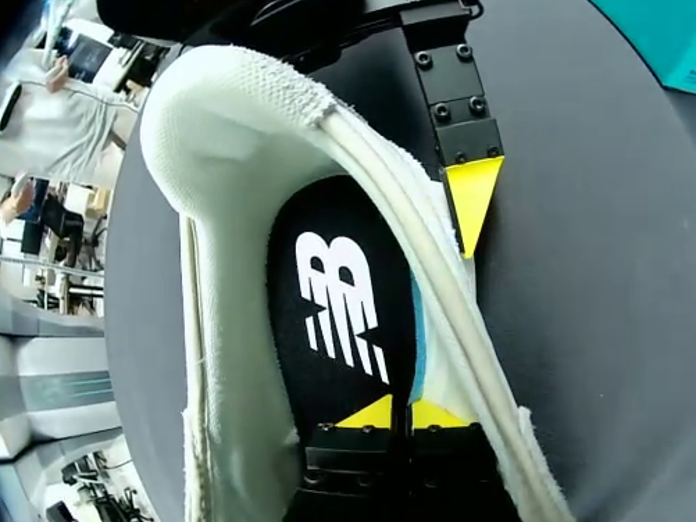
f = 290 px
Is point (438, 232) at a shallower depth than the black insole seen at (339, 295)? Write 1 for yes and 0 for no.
1
